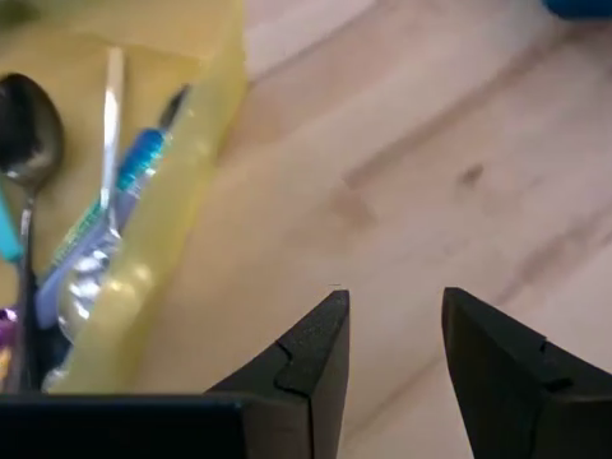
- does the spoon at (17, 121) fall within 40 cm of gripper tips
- Yes.
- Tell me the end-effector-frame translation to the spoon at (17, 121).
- Left 20.4 cm; up 3.6 cm; forward 14.2 cm.
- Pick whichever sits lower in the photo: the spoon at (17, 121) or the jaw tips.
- The jaw tips.
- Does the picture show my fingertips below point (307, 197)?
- Yes.
